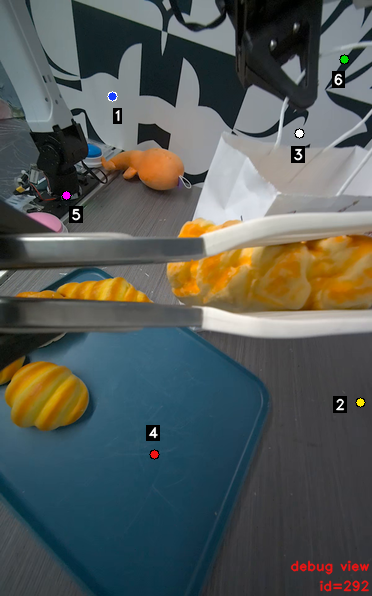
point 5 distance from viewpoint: 19 in
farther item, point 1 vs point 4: Point 1
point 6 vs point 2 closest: Point 2
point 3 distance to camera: 22 in
